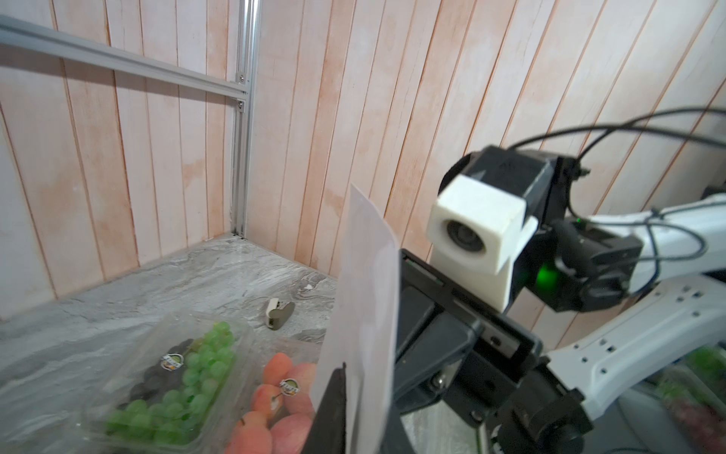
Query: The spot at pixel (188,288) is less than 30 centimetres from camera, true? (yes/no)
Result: no
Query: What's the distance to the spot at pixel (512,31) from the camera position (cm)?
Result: 48.5 centimetres
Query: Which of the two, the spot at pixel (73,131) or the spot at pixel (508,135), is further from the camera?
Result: the spot at pixel (508,135)
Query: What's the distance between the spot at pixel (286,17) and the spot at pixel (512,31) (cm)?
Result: 50.3 centimetres
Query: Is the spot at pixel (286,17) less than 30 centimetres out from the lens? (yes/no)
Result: no
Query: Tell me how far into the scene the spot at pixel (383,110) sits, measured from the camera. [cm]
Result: 59.6 centimetres
